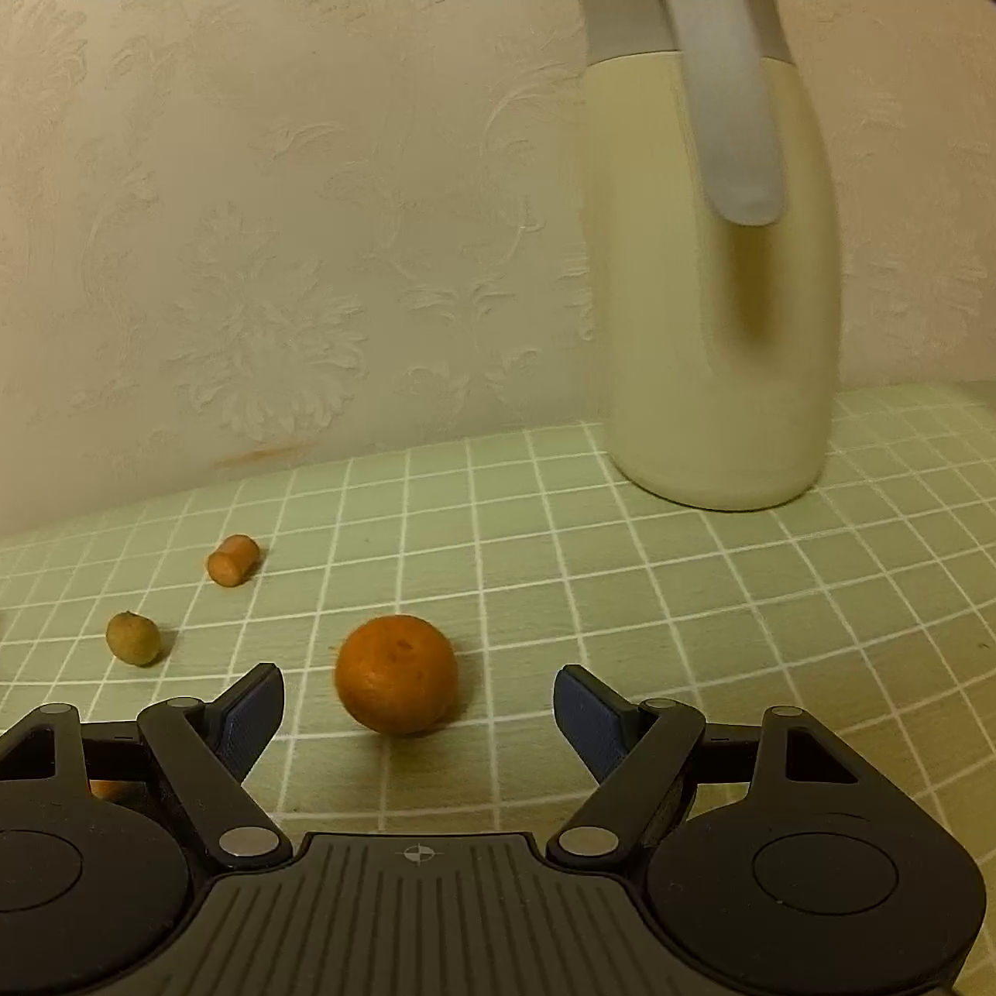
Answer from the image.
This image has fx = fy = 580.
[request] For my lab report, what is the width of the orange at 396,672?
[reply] Around 1.6 in across.
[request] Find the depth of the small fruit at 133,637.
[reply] It's 9.7 in away.
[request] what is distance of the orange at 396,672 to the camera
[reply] About 7.3 in from the camera.
